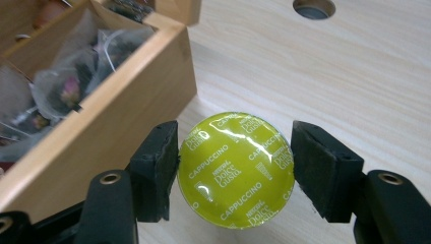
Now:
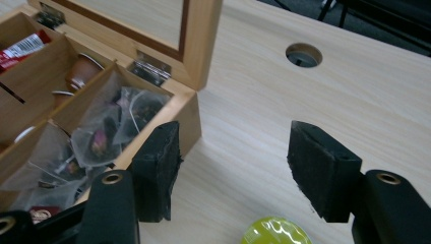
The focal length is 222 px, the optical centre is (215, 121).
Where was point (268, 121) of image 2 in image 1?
[274, 77]
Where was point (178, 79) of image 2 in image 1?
[164, 13]
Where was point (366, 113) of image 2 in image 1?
[388, 66]
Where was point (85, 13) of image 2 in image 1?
out of view
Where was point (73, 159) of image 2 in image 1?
[37, 109]
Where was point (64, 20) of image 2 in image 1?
out of view
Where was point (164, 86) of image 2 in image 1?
[146, 21]
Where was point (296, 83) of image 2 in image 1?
[305, 36]
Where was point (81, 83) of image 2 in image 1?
hidden
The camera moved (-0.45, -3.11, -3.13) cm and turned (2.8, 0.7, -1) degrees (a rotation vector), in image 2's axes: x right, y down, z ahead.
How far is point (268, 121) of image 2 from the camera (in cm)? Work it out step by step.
In image 1: (274, 77)
Lens distortion: small
With the camera's turn undone = (274, 77) rotated by (-2.8, -0.7, 1) degrees = (271, 89)
Parallax in y = 89 − 121 = -32 px
Pixels from centre = 89 − 121 = -32 px
Depth = (focal length × move down − pixels from centre × move ahead) / parallax = (222 × (-3.11) − (-32) × (-3.13)) / (-32) = (-690.42 − 100.16) / (-32) = -790.58 / (-32) = 24.7 cm
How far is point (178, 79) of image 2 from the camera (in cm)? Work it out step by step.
In image 1: (164, 13)
Lens distortion: small
With the camera's turn undone = (164, 13) rotated by (-2.8, -0.7, 1) degrees = (164, 25)
Parallax in y = 25 − 79 = -54 px
Pixels from centre = 25 − 121 = -96 px
Depth = (focal length × move down − pixels from centre × move ahead) / parallax = (222 × (-3.11) − (-96) × (-3.13)) / (-54) = (-690.42 − 300.48) / (-54) = -990.9 / (-54) = 18.3 cm
